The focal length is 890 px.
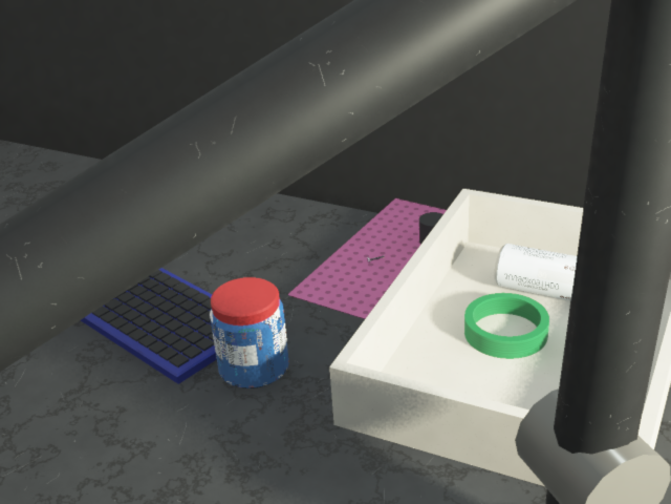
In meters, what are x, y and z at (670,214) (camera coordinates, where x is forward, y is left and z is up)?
(0.523, -0.198, 0.022)

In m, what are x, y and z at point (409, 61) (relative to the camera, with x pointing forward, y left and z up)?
(0.411, -0.034, 0.088)

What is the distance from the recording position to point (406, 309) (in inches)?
39.67

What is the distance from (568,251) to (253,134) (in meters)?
0.804

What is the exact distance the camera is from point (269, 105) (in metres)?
0.403

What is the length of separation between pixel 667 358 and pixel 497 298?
23.2cm

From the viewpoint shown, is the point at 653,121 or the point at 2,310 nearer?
the point at 2,310

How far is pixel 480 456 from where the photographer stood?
2.742 feet

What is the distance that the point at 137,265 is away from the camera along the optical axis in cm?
41.0

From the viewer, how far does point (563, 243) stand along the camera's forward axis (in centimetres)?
112.8

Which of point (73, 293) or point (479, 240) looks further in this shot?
point (479, 240)

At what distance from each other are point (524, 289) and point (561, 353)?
0.369 feet

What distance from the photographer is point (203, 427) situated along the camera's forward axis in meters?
0.914

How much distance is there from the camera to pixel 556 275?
3.403ft

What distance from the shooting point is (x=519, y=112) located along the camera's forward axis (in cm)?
148.2

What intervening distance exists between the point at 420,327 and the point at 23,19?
4.276 ft

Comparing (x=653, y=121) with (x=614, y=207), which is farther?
(x=614, y=207)
